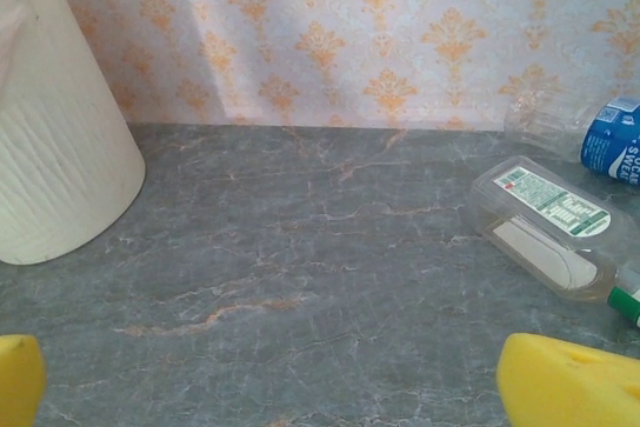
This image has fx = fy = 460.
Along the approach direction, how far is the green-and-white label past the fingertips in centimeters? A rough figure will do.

approximately 20 cm

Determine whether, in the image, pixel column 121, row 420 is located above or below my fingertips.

below

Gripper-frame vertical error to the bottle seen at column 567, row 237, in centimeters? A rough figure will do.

9 cm down

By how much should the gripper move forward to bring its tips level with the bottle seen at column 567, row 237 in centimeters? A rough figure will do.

approximately 18 cm

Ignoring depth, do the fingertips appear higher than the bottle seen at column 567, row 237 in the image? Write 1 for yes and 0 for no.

0

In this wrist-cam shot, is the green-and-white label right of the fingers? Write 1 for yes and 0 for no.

1

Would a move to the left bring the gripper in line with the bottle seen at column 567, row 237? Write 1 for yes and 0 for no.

0

